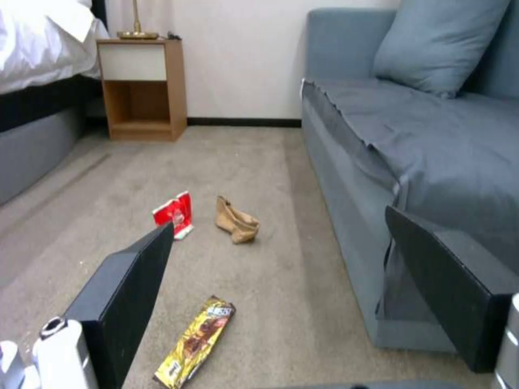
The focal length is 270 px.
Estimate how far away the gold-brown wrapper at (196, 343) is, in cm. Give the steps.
Actual size ≈ 6.7 cm
Edge pixels: (183, 334), (209, 353)
Size in pixels = sqrt((209 - 183)^2 + (353 - 334)^2) = 32 px
Depth = focal length * actual size / size in pixels = 270 * 6.7 / 32 = 56.5 cm
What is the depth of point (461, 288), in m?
0.082
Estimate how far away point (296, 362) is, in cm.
52.3
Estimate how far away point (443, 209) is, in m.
0.386
